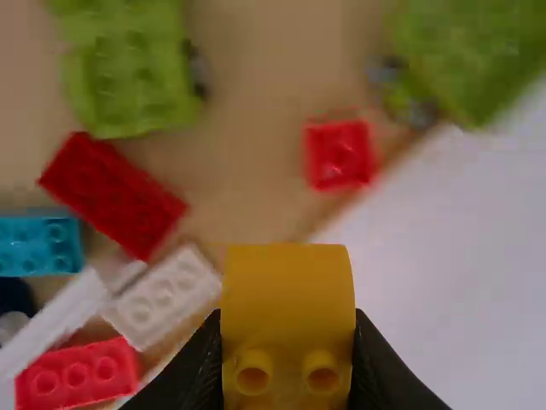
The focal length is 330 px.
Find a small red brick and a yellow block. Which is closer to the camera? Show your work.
Small red brick: at (338, 155), depth: about 16.4 cm
Yellow block: at (288, 295), depth: about 8.0 cm
Comparison: 8.0 < 16.4
Closer to the camera: yellow block
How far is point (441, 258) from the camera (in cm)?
19.5
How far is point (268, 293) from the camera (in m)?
0.08
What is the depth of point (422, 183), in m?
0.19
